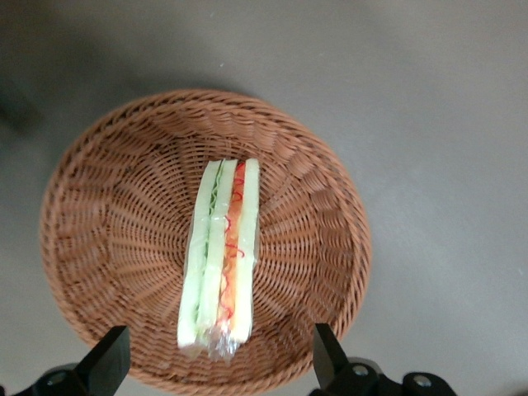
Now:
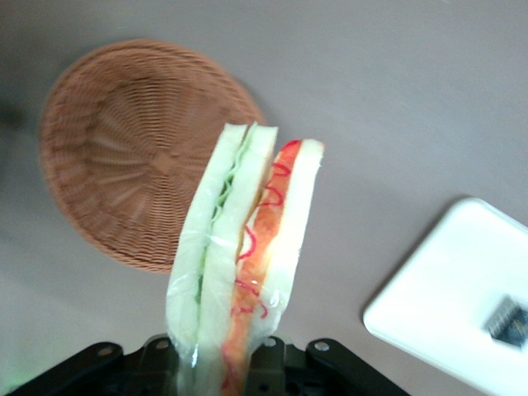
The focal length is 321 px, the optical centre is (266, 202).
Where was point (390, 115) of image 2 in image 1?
[501, 279]
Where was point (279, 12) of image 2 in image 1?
[426, 123]
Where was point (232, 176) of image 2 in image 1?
moved
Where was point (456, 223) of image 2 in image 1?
out of view
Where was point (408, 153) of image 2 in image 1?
[504, 327]
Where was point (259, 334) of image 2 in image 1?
moved
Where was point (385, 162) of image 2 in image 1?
[473, 328]
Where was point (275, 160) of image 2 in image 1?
moved
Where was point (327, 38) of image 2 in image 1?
[468, 172]
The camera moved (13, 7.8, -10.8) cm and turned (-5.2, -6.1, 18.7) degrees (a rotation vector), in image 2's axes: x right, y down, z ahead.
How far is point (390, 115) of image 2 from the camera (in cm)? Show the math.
Match in image 1: (501, 279)
Lens distortion: small
With the camera's turn undone = (501, 279) rotated by (5.2, 6.1, -18.7) degrees = (565, 164)
Shift in x = 565 - 390 = 175 px
Pixels from centre = 565 - 266 = 299 px
Depth = (focal length * move right - pixels from centre * move ahead) / shift = (321 * 13 - 299 * (-10.8)) / 175 = (4173 - (-3229.2)) / 175 = 7402.2 / 175 = 42.3 cm
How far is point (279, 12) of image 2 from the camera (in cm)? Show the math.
Match in image 1: (426, 123)
Lens distortion: small
With the camera's turn undone = (426, 123) rotated by (5.2, 6.1, -18.7) degrees = (434, 28)
Shift in x = 434 - 279 = 155 px
Pixels from centre = 434 - 266 = 168 px
Depth = (focal length * move right - pixels from centre * move ahead) / shift = (321 * 13 - 168 * (-10.8)) / 155 = (4173 - (-1814.4)) / 155 = 5987.4 / 155 = 38.6 cm
